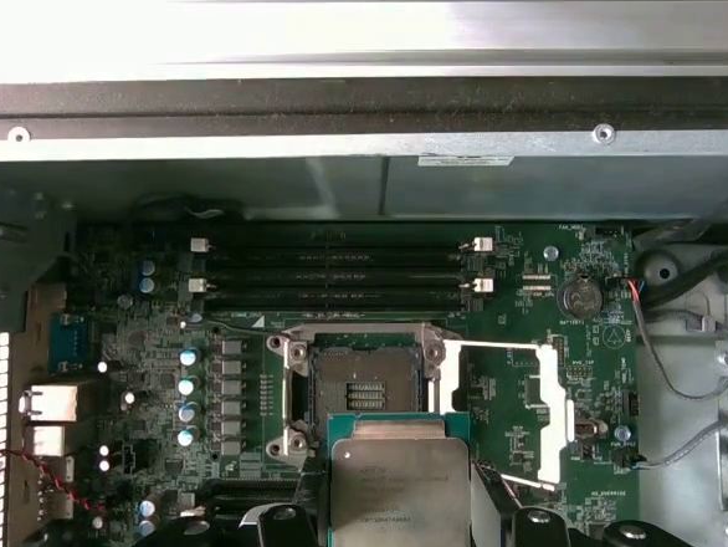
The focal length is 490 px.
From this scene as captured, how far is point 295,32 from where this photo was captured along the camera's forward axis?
0.287 metres

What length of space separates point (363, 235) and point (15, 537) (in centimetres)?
21.9

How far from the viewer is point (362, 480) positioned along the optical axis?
5.94 inches

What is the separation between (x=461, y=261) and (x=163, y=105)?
17.6 cm

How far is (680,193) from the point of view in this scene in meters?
0.198

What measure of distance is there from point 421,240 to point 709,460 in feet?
0.660

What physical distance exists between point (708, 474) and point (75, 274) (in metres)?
0.362

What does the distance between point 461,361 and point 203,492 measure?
0.486 ft

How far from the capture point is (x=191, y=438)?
251mm

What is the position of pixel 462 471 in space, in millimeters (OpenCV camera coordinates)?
(30, 61, 150)

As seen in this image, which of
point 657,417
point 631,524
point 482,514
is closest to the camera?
point 631,524

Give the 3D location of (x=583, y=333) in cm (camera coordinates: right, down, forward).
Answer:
(11.6, 3.2, 25.9)

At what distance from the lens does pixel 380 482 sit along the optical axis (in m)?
0.151

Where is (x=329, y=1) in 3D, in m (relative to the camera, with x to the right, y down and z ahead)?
(-0.020, -0.159, 0.288)

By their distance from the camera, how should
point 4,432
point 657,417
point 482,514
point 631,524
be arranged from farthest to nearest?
point 657,417 → point 4,432 → point 482,514 → point 631,524

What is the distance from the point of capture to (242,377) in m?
0.258

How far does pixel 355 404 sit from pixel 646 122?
0.188 meters

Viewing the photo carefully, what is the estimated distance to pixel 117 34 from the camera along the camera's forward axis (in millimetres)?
289

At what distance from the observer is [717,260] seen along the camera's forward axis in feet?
0.892

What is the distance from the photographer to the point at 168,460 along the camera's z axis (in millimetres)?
257

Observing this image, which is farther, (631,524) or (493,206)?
(493,206)

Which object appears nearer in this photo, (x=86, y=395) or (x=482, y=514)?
(x=482, y=514)

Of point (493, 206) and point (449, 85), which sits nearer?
point (449, 85)
